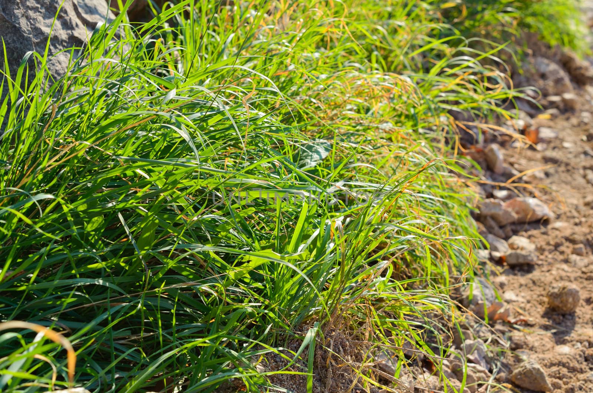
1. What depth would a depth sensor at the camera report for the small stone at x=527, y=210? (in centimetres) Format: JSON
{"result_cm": 111.2}
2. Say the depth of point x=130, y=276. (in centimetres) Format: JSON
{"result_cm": 74.5}
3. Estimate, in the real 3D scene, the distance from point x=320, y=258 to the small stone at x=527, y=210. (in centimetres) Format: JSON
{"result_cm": 45.2}
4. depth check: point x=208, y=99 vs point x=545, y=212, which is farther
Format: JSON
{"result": "point x=545, y=212"}
